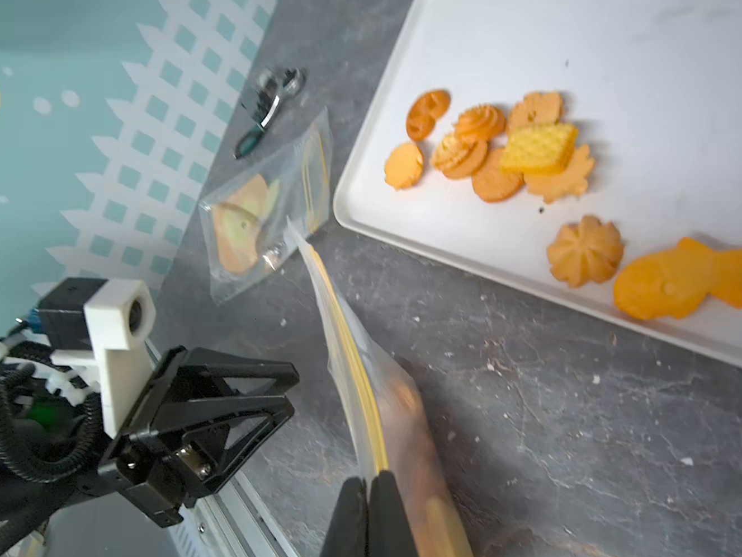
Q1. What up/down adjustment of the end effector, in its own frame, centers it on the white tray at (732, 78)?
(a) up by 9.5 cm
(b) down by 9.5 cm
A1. a

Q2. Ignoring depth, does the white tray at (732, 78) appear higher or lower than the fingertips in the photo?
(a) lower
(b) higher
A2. b

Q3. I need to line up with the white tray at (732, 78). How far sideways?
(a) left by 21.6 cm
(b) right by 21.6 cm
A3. b

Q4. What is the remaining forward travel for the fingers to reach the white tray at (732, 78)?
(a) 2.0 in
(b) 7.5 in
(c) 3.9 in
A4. b

